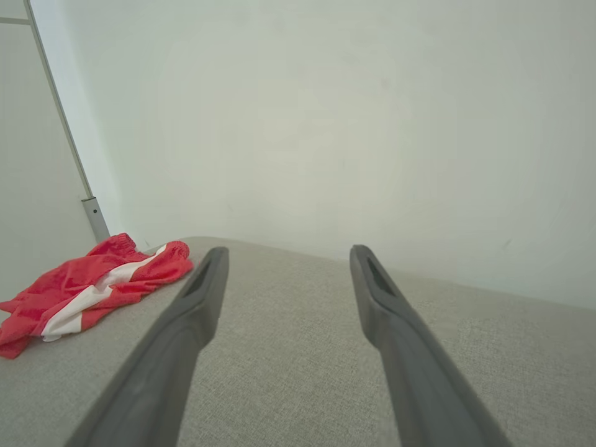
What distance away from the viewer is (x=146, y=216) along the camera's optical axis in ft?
3.303

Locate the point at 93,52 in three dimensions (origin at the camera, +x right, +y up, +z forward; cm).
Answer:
(-59.1, 49.5, 89.5)

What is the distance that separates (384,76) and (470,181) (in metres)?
0.210

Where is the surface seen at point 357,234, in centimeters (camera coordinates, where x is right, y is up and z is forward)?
(11.7, -2.0, 59.2)

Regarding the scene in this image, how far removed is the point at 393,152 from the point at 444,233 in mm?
160

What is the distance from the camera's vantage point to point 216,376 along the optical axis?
24.9cm

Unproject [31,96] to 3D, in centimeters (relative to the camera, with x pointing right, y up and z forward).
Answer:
(-78.0, 37.3, 89.0)

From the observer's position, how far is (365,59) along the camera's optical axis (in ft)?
1.631

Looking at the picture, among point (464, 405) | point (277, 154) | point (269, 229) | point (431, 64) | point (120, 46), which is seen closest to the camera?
point (464, 405)

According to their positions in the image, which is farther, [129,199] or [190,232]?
[129,199]

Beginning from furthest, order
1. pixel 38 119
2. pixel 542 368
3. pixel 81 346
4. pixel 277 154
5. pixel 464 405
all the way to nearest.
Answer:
pixel 38 119 > pixel 277 154 > pixel 81 346 > pixel 542 368 > pixel 464 405

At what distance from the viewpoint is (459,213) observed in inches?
18.94

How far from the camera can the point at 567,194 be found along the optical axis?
15.70 inches

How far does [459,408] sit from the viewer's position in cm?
5.5

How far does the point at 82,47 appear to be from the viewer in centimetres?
91.6

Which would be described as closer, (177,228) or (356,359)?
(356,359)

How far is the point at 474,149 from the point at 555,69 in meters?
0.126

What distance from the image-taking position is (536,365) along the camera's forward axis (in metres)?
0.223

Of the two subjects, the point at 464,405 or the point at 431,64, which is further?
the point at 431,64

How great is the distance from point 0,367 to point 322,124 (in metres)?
0.564

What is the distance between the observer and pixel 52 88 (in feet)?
3.080

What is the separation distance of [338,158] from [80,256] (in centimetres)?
94.2

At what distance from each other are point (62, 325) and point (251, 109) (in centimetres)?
50.3
